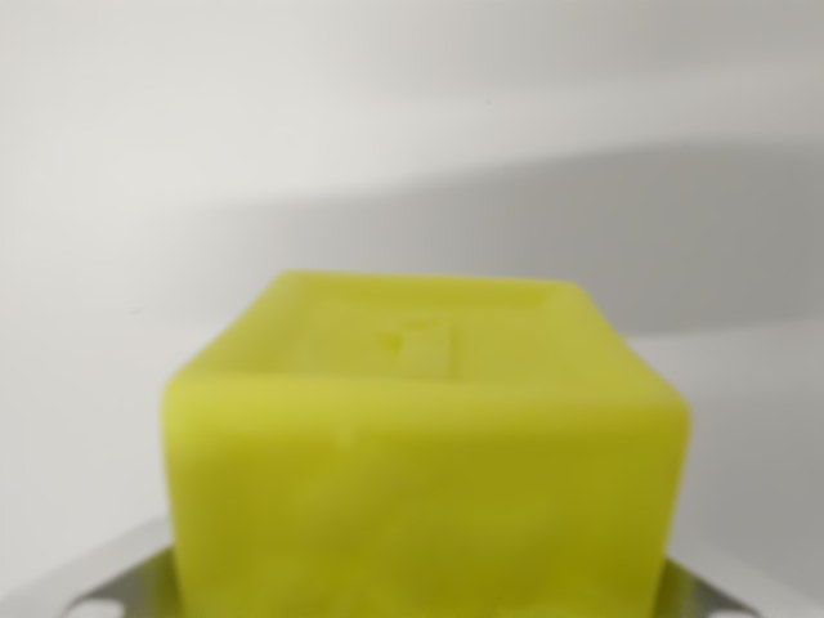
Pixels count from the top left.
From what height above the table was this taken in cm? 21.5
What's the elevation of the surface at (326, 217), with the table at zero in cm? 0.0
